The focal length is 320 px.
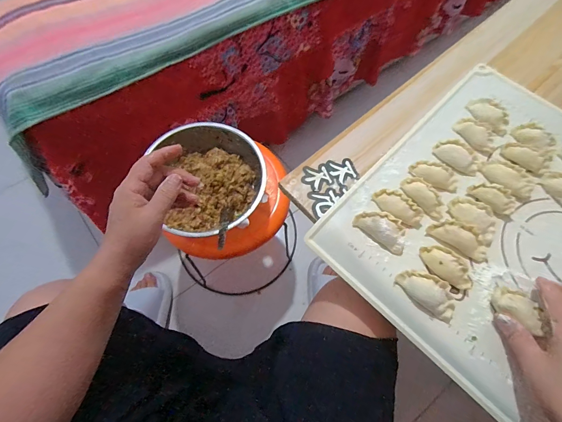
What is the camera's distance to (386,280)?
1.151 feet

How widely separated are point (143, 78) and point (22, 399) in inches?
19.80

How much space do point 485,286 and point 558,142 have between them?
0.245 meters

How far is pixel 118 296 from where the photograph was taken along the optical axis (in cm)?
32.9

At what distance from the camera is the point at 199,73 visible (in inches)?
25.14

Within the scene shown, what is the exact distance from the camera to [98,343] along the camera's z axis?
1.054 ft

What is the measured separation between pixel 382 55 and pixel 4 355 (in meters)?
1.085

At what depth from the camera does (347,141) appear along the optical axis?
426 millimetres

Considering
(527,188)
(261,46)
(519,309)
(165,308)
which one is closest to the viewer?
(519,309)

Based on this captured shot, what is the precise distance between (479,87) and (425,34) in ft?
2.455

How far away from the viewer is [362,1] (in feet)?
2.550

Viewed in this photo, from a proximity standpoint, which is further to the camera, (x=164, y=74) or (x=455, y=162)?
(x=164, y=74)

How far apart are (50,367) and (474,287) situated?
43.2cm

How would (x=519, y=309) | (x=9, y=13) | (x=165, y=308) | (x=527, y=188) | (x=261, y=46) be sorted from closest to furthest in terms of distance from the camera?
(x=519, y=309), (x=527, y=188), (x=9, y=13), (x=261, y=46), (x=165, y=308)

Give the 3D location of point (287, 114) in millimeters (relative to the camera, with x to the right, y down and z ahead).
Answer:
(18, -272, 890)

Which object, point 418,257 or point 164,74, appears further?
point 164,74

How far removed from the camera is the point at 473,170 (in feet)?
1.314

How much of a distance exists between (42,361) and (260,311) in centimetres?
60.8

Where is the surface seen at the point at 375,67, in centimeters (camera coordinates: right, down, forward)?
(30.1, -45.6, 100.4)

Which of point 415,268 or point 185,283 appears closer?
point 415,268

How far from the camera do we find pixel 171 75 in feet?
1.987

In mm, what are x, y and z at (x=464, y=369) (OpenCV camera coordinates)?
(184, 159, 315)

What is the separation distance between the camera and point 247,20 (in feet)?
2.058
